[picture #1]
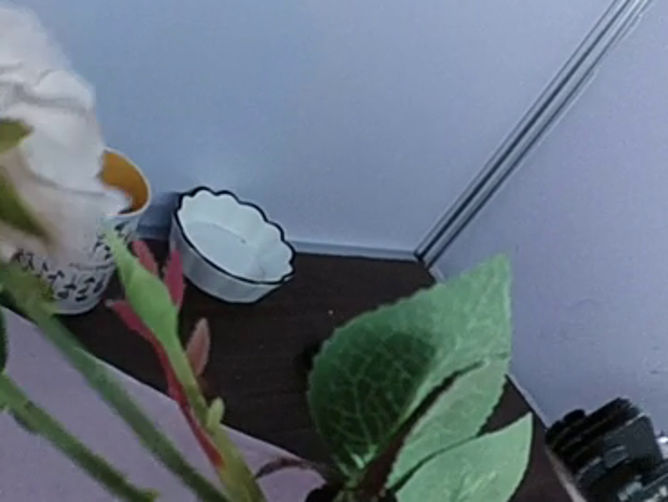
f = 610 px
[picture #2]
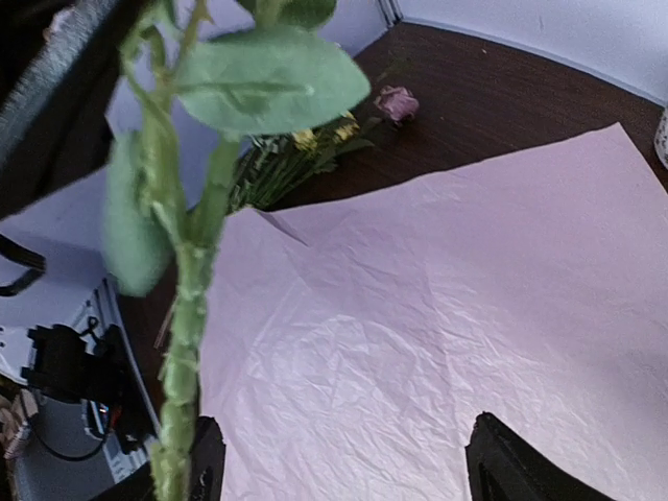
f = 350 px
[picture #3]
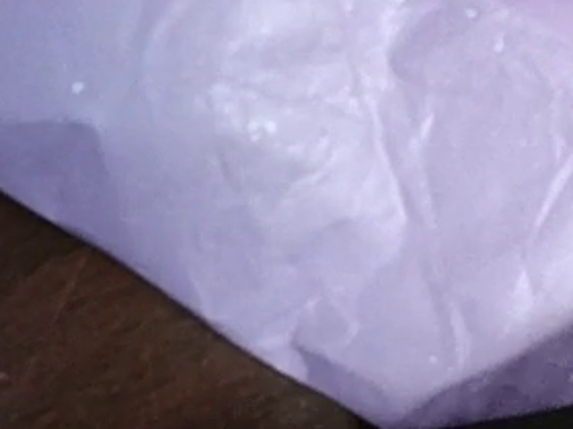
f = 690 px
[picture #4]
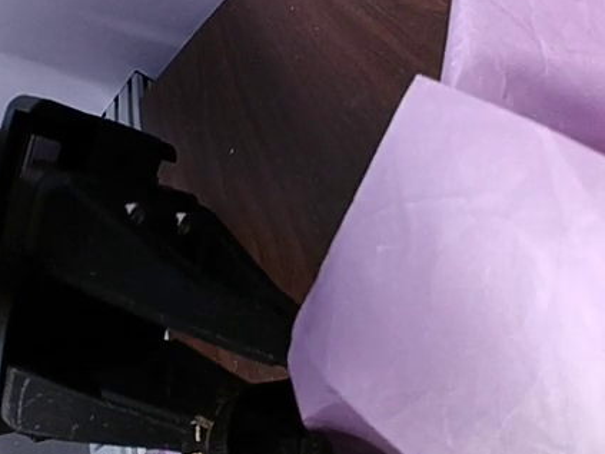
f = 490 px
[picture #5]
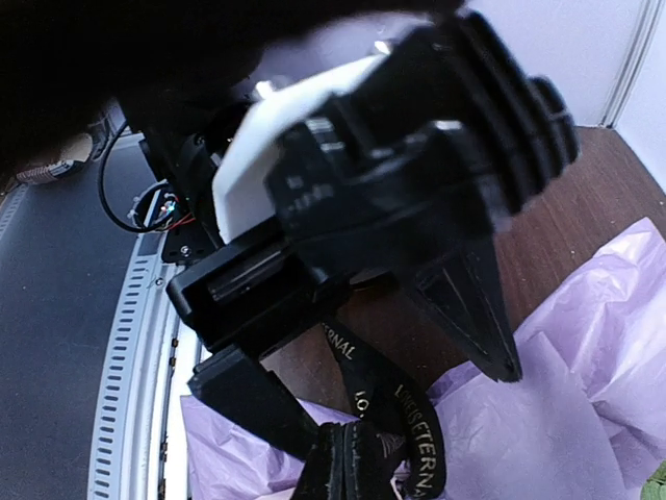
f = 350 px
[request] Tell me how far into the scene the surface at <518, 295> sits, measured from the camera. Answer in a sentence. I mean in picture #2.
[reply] The camera sees the surface at <518, 295> at a depth of 27.8 cm.
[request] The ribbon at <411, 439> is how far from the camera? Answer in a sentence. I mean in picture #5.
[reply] The ribbon at <411, 439> appears at a camera distance of 17.4 cm.
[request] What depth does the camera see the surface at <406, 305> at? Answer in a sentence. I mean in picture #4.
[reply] Seen from the camera, the surface at <406, 305> lies at a depth of 8.2 cm.
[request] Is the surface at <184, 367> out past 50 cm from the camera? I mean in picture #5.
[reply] no
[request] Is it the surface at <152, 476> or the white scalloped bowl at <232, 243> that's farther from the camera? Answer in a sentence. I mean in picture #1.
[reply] Between the surface at <152, 476> and the white scalloped bowl at <232, 243>, the greater distance from the camera belongs to the white scalloped bowl at <232, 243>.
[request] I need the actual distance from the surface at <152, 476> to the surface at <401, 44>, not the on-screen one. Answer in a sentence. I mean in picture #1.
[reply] Going straight from the surface at <152, 476> to the surface at <401, 44> covers 49.7 cm.
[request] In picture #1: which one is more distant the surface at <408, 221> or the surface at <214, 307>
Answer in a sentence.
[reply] Comparing how far the surface at <408, 221> and the surface at <214, 307> are from the camera, the farther is the surface at <408, 221>.
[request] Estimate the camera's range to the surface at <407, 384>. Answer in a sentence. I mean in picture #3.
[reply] The distance between the lens and the surface at <407, 384> is 9.4 cm.
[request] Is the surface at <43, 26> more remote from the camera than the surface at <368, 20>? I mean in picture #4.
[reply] yes
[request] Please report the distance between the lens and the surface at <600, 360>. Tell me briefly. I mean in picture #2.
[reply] The depth of the surface at <600, 360> is 22.3 cm.
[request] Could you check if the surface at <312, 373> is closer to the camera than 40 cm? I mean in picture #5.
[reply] yes
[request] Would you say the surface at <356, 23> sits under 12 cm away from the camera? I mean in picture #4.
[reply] no
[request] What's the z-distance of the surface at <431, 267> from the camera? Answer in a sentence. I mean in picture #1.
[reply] Measured from the camera, the surface at <431, 267> is 100.9 cm away.
